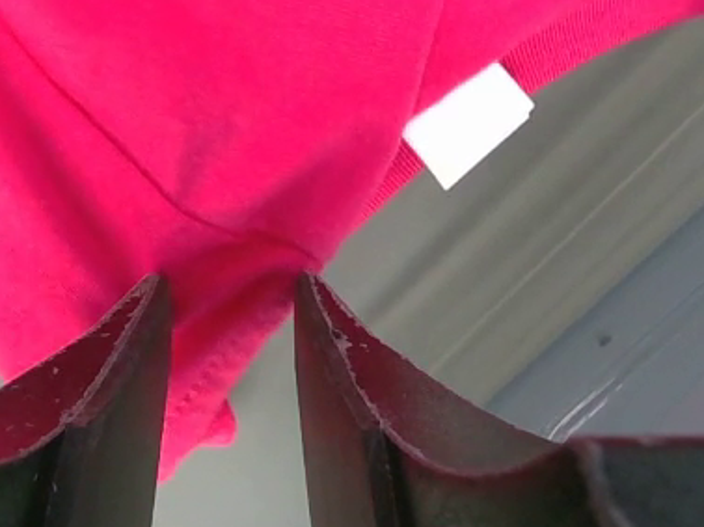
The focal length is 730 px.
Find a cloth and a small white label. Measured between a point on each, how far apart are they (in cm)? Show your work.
Cloth: at (120, 0), depth: about 13.2 cm
Small white label: at (475, 118), depth: about 15.9 cm
Gap across the image: about 7.5 cm
Depth gap = 15.9 - 13.2 = 2.7 cm
Total distance = sqrt(gap across the image^2 + depth gap^2) = sqrt(7.5^2 + 2.7^2) = 8.0 cm
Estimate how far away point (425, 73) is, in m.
0.148
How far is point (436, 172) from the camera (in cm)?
16.3
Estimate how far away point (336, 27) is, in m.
0.139
